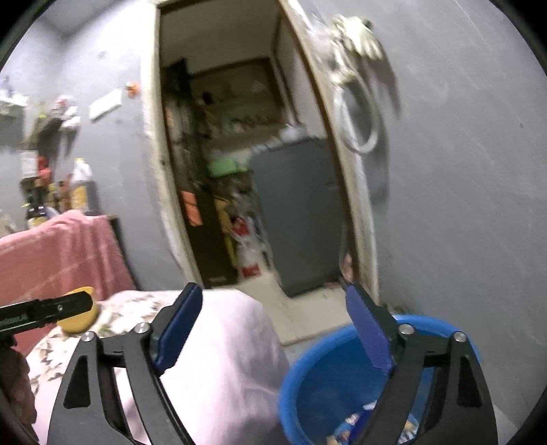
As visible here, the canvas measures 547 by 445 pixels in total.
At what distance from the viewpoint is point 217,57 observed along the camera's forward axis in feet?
4.97

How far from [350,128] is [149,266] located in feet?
3.06

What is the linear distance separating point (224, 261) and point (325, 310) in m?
0.87

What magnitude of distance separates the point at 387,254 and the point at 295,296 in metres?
0.62

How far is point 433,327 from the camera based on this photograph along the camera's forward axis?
0.728ft

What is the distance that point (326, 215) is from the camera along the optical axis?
3.684ft

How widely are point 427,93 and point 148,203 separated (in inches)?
38.02

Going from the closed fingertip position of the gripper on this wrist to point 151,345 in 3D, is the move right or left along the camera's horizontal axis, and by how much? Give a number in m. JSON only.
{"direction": "left", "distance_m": 0.046}

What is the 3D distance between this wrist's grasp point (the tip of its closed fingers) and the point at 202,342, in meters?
0.15

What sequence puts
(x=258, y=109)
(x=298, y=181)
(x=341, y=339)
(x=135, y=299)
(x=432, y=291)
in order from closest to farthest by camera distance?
(x=341, y=339) < (x=135, y=299) < (x=432, y=291) < (x=298, y=181) < (x=258, y=109)

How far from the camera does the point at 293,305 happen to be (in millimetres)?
1134

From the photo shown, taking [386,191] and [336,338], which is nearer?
[336,338]

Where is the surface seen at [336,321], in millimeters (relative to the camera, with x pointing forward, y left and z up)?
(885, -308, -437)

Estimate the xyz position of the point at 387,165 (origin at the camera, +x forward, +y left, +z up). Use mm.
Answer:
(668, -431, 230)

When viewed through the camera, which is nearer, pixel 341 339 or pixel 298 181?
pixel 341 339

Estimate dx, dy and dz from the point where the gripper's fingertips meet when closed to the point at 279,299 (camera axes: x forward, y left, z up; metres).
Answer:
(1.108, -0.051, -0.400)

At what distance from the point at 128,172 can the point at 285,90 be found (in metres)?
1.62

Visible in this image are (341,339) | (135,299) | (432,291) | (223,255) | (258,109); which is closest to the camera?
(341,339)

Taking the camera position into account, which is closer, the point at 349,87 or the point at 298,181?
the point at 349,87

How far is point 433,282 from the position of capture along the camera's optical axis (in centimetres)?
53.1

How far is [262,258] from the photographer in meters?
1.67

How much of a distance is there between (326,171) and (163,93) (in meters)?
0.92

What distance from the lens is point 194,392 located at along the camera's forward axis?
14.2 centimetres

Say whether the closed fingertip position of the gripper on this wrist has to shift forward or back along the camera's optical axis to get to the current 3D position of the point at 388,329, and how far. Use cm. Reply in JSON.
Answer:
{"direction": "back", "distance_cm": 5.5}

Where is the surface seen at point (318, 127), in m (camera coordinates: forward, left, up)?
(1.292, -0.321, 0.684)

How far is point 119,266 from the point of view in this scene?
589mm

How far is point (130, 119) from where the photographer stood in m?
0.61
